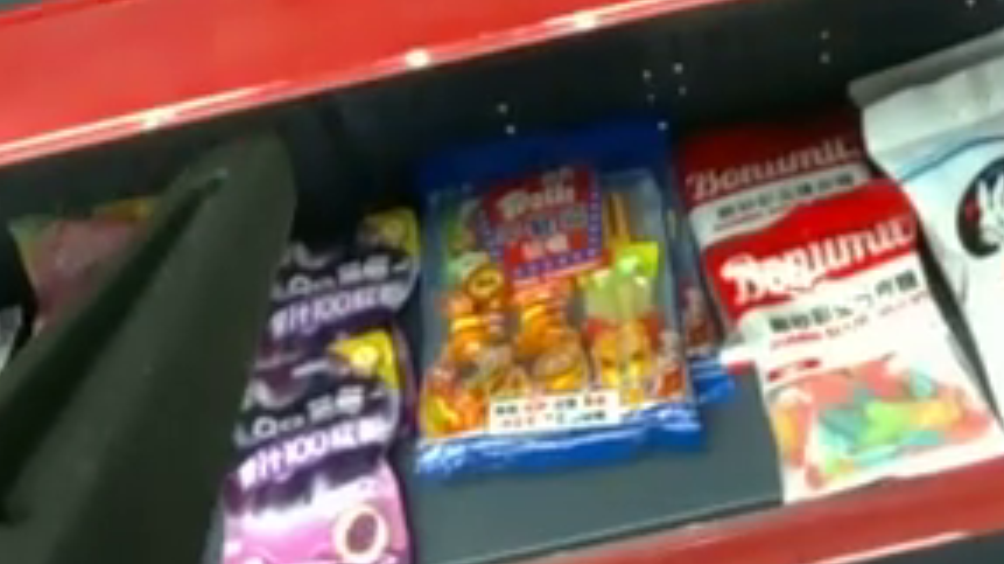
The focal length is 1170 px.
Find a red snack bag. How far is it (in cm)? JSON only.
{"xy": [879, 411], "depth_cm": 63.8}
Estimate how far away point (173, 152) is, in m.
0.774
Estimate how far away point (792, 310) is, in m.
0.661
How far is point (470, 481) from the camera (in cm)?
66.1
